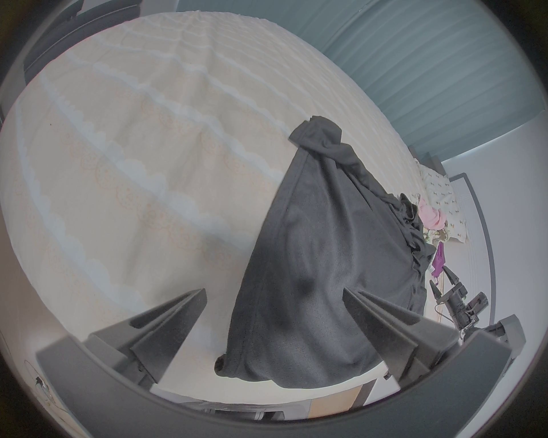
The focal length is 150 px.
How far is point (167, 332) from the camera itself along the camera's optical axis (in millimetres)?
48

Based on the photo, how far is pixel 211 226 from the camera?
10.7 cm

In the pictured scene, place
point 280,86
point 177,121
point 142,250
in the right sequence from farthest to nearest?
point 280,86
point 177,121
point 142,250

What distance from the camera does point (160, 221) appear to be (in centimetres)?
9.0

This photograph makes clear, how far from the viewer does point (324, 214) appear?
0.160 m

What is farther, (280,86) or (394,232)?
(394,232)

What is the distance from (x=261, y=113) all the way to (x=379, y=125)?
2.245ft

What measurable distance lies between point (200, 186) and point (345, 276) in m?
0.177

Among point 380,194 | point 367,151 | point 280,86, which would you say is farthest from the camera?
point 367,151

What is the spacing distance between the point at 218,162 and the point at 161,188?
0.172 ft

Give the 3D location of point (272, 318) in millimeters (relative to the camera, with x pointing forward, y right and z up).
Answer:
(104, -1, -79)

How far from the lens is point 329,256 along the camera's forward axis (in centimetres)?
15.1

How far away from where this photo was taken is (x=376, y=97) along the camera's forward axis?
0.921 metres

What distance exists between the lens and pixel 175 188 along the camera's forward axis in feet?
0.327

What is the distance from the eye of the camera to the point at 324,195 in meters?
0.167

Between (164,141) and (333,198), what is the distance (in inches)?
7.40

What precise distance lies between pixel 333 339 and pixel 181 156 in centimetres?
23.3

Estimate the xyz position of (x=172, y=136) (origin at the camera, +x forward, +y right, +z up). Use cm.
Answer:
(10.5, -9.0, 7.3)

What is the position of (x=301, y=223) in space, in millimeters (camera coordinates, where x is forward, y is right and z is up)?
(142, 27, -4)

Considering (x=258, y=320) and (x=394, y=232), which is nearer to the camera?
(x=258, y=320)

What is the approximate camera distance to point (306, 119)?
0.681 ft

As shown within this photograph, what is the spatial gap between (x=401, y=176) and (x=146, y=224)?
691 millimetres
